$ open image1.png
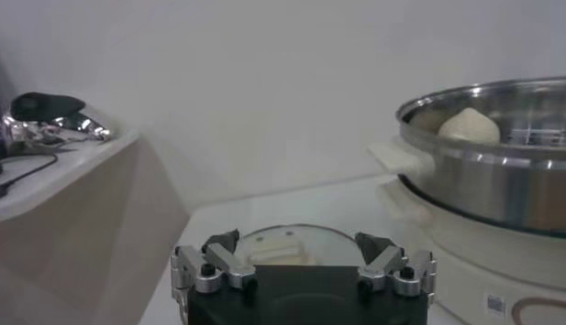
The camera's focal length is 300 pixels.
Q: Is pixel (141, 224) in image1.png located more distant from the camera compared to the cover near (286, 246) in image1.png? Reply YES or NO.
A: YES
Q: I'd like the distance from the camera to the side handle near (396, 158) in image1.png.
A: 31.1 centimetres
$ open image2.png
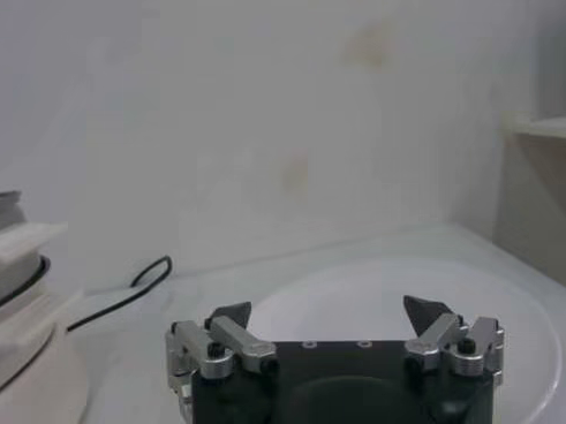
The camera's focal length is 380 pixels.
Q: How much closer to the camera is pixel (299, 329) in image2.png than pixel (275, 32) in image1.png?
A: 14.8 centimetres
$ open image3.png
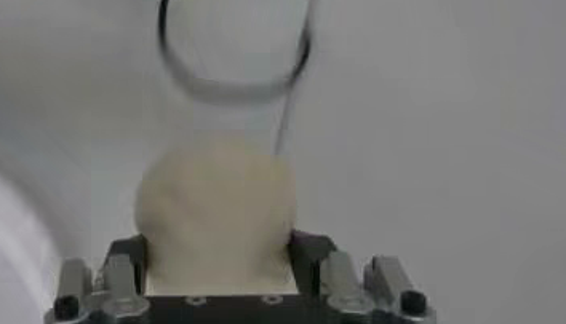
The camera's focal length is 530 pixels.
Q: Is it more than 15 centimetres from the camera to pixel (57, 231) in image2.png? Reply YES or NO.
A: YES
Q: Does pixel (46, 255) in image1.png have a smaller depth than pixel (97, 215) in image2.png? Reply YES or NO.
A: NO
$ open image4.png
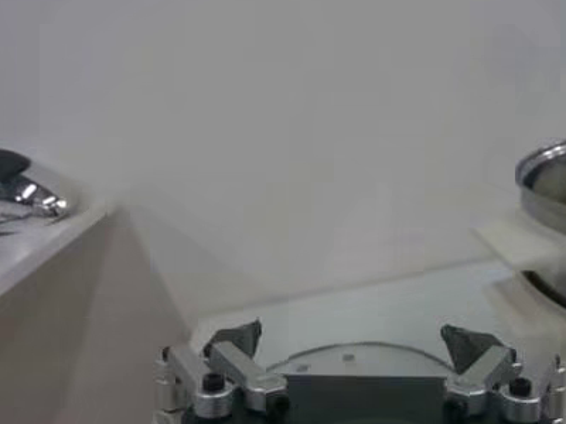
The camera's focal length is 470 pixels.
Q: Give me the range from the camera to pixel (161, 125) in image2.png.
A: 61.6 centimetres
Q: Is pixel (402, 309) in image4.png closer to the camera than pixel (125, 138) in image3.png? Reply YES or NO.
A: NO
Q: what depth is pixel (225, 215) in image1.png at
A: 65.1 centimetres
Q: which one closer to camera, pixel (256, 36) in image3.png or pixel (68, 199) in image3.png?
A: Pixel (68, 199) in image3.png
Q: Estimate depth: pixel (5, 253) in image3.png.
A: 39.1 centimetres
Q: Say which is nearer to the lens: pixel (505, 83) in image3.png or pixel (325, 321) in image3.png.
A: Pixel (325, 321) in image3.png
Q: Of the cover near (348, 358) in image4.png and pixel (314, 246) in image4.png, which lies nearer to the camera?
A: The cover near (348, 358) in image4.png
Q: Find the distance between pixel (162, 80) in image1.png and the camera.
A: 62.2 centimetres
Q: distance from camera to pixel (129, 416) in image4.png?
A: 80.5 centimetres
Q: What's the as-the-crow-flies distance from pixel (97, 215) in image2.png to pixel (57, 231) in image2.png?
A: 34.3 centimetres
